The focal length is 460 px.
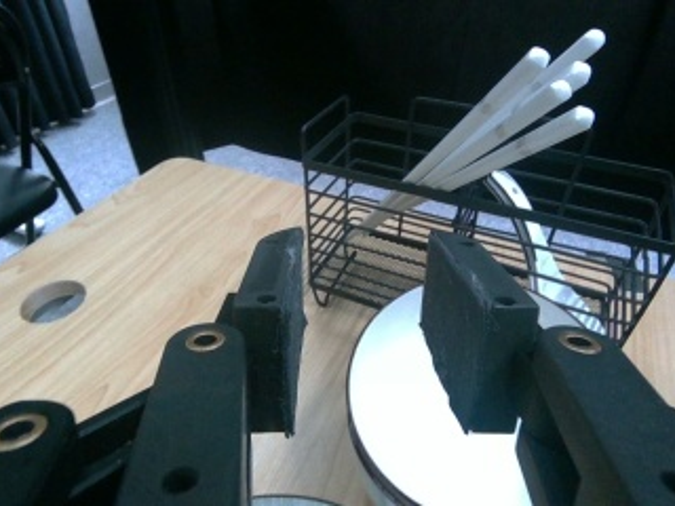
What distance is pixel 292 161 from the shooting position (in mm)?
1561

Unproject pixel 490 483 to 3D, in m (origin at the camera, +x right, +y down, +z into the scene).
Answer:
(0.062, 0.094, 0.187)

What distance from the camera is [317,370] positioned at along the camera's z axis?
1.040 ft

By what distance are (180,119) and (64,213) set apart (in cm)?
56.8

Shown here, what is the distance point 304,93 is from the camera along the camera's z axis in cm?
136.1

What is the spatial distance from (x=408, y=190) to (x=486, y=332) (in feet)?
0.619

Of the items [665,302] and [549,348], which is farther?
[665,302]

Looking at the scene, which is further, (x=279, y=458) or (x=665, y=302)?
(x=665, y=302)

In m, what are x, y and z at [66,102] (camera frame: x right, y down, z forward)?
(-1.276, -0.710, 2.103)

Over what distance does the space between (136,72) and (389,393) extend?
4.369 feet

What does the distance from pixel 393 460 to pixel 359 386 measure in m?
0.035

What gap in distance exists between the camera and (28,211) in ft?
2.780

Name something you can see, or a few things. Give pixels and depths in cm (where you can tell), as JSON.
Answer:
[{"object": "white bowl", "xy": [403, 412], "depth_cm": 20.8}, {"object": "black wire basket", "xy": [498, 211]}]

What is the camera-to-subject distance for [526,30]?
1.026 m

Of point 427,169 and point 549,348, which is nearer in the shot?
point 549,348

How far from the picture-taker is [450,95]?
1.177 metres

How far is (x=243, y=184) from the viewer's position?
20.21 inches

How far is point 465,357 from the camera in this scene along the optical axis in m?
0.083
